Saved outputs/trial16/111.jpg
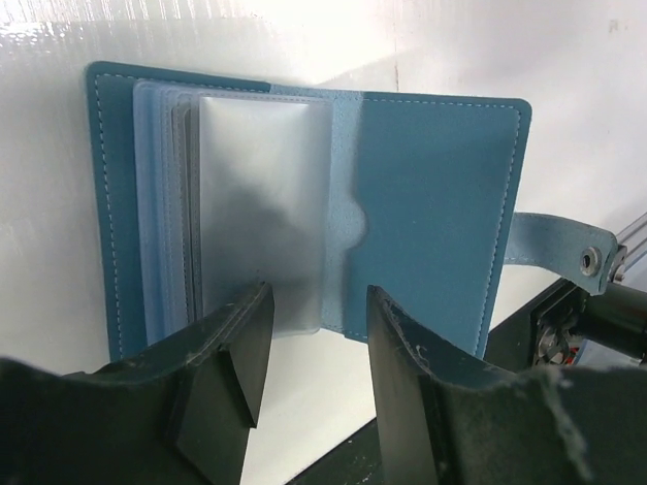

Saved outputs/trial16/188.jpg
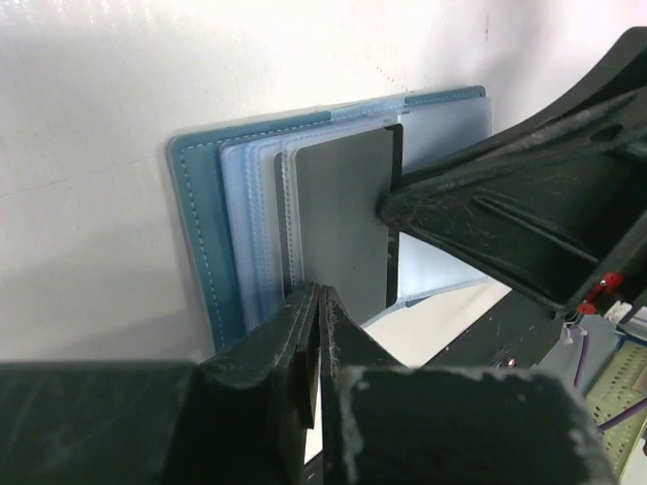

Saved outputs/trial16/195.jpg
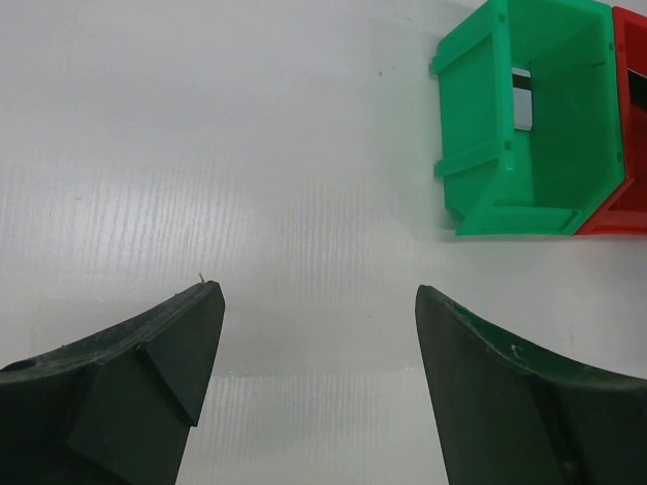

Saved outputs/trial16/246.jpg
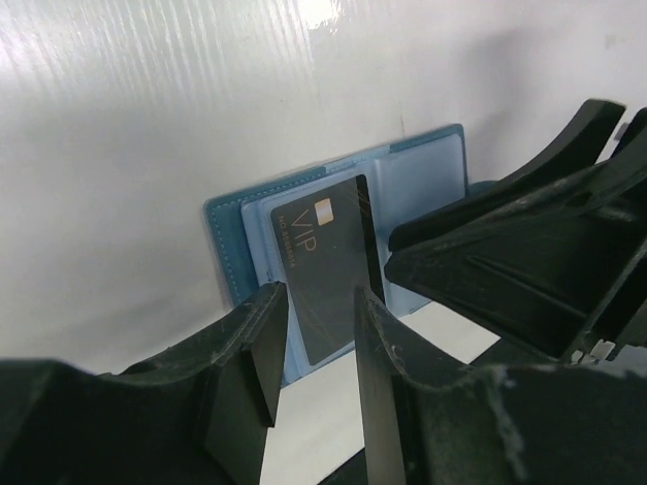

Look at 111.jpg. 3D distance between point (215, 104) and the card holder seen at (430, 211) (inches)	3
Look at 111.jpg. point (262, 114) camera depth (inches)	5
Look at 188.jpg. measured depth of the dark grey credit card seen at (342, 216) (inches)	6
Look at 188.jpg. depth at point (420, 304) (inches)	9
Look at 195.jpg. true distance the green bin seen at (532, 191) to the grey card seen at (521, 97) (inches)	3
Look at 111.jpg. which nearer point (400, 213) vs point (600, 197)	point (400, 213)
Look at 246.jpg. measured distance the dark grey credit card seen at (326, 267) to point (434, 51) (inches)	5
